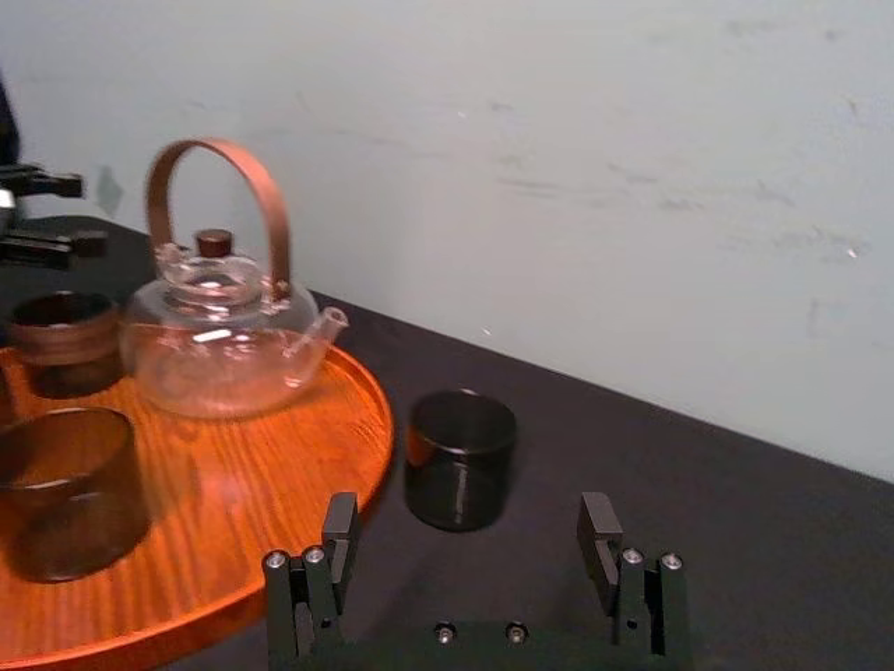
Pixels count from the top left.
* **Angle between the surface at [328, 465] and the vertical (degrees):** 89°
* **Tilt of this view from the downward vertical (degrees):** 65°
